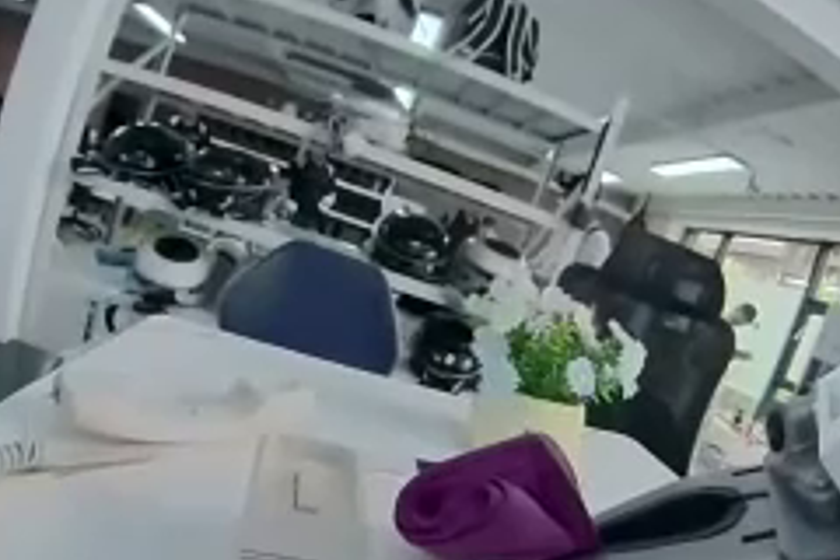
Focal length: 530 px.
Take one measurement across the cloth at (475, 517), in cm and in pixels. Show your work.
Real span ~ 7.6 cm
Opposite edges: (408, 538), (575, 487)
Apparent span = sqrt((575 - 408)**2 + (538 - 487)**2) = 175 px
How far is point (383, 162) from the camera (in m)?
1.854
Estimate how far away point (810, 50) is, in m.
1.990
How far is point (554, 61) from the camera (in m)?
3.855
